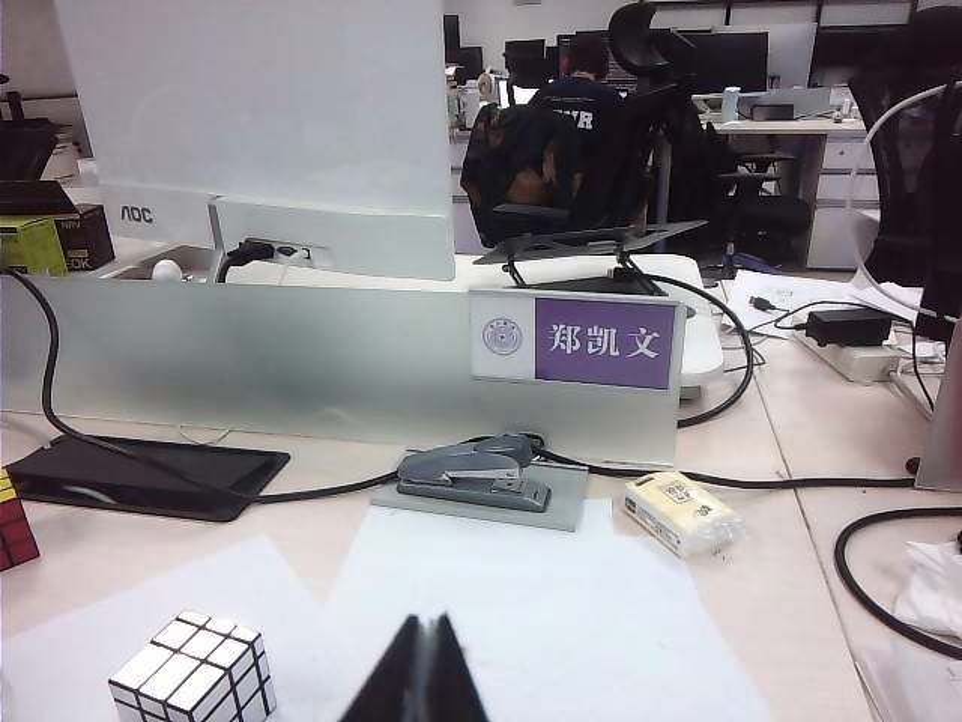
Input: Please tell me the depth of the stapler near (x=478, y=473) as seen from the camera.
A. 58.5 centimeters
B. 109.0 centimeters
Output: A.
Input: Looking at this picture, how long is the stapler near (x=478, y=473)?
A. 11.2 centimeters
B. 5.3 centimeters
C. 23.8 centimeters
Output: A.
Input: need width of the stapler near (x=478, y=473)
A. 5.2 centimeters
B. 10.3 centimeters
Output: A.
